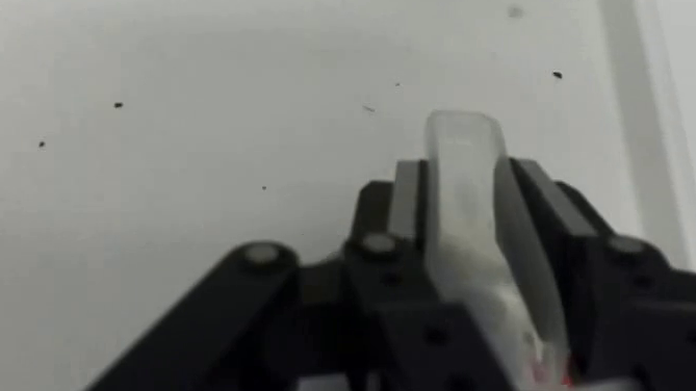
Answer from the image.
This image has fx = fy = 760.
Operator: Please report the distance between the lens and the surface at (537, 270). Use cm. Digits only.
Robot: 14.5
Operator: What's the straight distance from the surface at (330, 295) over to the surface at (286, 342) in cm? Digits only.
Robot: 1.0
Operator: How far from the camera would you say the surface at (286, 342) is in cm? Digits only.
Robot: 11.6
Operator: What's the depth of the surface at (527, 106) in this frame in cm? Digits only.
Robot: 36.7
